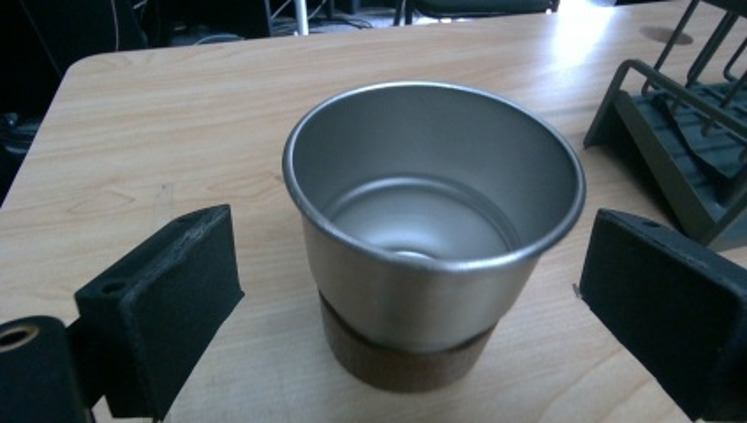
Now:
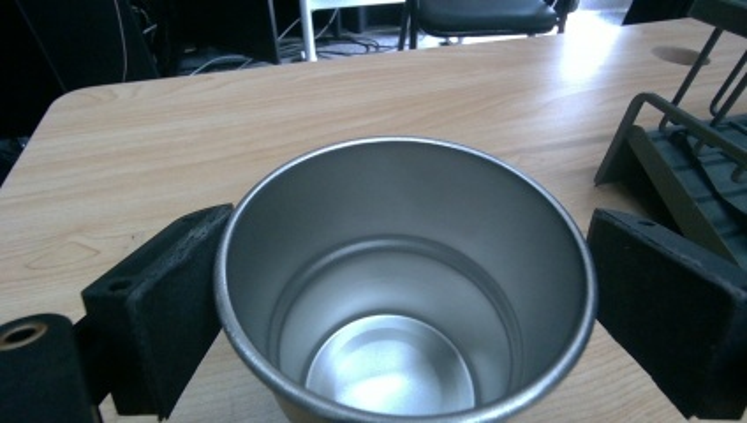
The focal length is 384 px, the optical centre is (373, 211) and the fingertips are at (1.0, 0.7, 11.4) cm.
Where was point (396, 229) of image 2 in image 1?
[412, 168]
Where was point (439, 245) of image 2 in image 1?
[449, 182]
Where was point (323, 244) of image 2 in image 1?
[350, 179]
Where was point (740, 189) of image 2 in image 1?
[710, 146]
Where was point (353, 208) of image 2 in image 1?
[379, 145]
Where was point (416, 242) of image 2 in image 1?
[429, 180]
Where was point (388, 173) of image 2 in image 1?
[410, 114]
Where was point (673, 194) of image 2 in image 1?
[653, 152]
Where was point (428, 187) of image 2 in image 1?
[444, 128]
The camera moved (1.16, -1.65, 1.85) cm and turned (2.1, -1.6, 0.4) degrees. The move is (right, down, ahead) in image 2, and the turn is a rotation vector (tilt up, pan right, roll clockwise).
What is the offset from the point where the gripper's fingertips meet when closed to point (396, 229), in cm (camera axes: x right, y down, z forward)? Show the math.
In image 1: (412, 168)
Lens distortion: small
With the camera's turn undone = (412, 168) rotated by (-2.1, 1.6, -0.4) degrees = (422, 182)
Disparity in y = 182 - 229 = -47 px
Pixels from centre = 182 - 211 = -29 px
Depth = (focal length × move down - pixels from centre × move ahead) / disparity = (384 × (-1.65) - (-29) × 1.85) / (-47) = (-633.6 - (-53.65)) / (-47) = -579.95 / (-47) = 12.3 cm
Right of the camera = (x - centre x) × depth / focal length = (396 - 373) × 12.3 / 384 = 0.7 cm
Down from the camera = (y - centre y) × depth / focal length = (229 - 211) × 12.3 / 384 = 0.6 cm
Offset = (right, down, depth) - fingertips = (0.7, 0.6, 12.3) - (1.0, 0.7, 11.4) = (-0.3, -0.1, 0.9) cm
Would the fingertips close on that exact spot? maybe
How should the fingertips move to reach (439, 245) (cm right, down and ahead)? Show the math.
In image 1: (449, 182)
Lens distortion: small
With the camera's turn undone = (449, 182) rotated by (-2.1, 1.6, -0.4) degrees = (460, 195)
Disparity in y = 195 - 245 = -50 px
Pixels from centre = 195 - 211 = -16 px
Depth = (focal length × move down - pixels from centre × move ahead) / disparity = (384 × (-1.65) - (-16) × 1.85) / (-50) = (-633.6 - (-29.6)) / (-50) = -604 / (-50) = 12.1 cm
Right of the camera = (x - centre x) × depth / focal length = (439 - 373) × 12.1 / 384 = 2.1 cm
Down from the camera = (y - centre y) × depth / focal length = (245 - 211) × 12.1 / 384 = 1.1 cm
Offset = (right, down, depth) - fingertips = (2.1, 1.1, 12.1) - (1.0, 0.7, 11.4) = (1.1, 0.4, 0.7) cm
Would the fingertips close on that exact spot? maybe
